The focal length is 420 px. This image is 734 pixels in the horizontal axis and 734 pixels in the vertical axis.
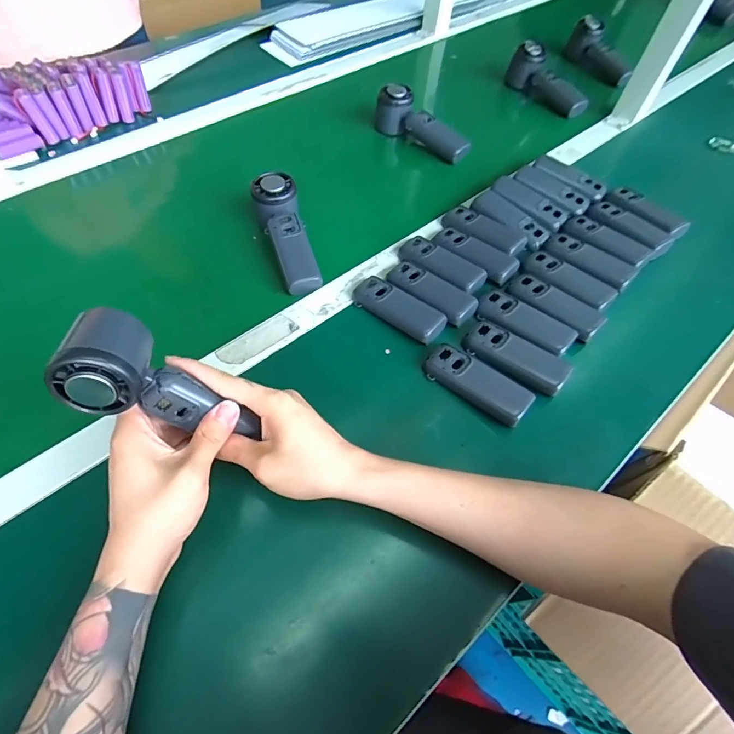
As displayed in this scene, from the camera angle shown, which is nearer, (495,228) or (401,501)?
(401,501)

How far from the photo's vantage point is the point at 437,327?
17.28 inches

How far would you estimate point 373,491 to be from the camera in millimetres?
311

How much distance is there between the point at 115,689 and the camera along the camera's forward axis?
0.779 feet

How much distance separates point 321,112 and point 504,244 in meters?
0.71

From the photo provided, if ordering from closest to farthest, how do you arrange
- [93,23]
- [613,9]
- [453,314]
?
[453,314], [93,23], [613,9]

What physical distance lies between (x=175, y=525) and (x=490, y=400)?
28.5cm

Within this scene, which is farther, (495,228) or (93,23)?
(93,23)

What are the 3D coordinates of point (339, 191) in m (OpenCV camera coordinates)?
(-0.074, -0.463, 1.103)

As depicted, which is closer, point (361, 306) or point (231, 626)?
point (231, 626)

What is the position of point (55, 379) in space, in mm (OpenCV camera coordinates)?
(-198, 8, 253)

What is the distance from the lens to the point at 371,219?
117.8cm

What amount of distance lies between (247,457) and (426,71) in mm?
962

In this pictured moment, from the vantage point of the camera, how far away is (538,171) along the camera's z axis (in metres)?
0.59

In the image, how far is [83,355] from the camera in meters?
0.25

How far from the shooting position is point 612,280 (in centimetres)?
49.3

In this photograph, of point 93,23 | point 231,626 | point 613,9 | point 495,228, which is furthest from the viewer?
point 613,9

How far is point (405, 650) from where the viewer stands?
0.37m

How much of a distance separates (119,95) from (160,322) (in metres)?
0.78

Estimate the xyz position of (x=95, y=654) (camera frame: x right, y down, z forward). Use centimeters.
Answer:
(-15.9, 16.9, 23.4)

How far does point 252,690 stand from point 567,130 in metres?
0.89

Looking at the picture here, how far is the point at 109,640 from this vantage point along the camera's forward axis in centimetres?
24.1

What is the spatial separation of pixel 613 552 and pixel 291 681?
28.0 cm
